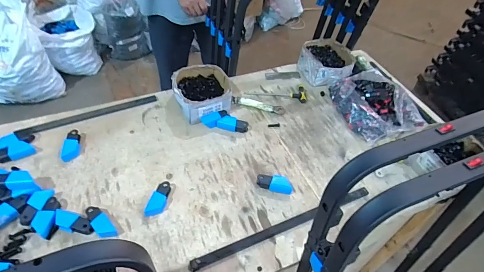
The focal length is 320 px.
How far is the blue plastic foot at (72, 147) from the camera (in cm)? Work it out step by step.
Opposite edges: (74, 129), (69, 161)
Real size parallel to the image plane ≈ 8.4 cm
Apparent size = √((74 − 69)² + (161 − 129)²) = 32 px
Depth = focal length × real size ÷ apparent size = 320 × 8.4 ÷ 32 = 84.0 cm
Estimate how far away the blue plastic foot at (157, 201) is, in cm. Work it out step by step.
Opposite edges: (167, 181), (148, 217)
Real size parallel to the image plane ≈ 9.3 cm
Apparent size = √((167 − 148)² + (217 − 181)²) = 41 px
Depth = focal length × real size ÷ apparent size = 320 × 9.3 ÷ 41 = 72.6 cm
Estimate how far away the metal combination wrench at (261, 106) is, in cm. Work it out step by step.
Opposite edges: (231, 98), (284, 111)
Real size parallel to the image plane ≈ 16.7 cm
Apparent size = √((284 − 231)² + (111 − 98)²) = 55 px
Depth = focal length × real size ÷ apparent size = 320 × 16.7 ÷ 55 = 97.2 cm
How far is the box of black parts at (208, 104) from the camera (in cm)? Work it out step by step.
Opposite edges: (176, 100), (229, 80)
Real size parallel to the image plane ≈ 17.1 cm
Apparent size = √((229 − 176)² + (100 − 80)²) = 57 px
Depth = focal length × real size ÷ apparent size = 320 × 17.1 ÷ 57 = 96.0 cm
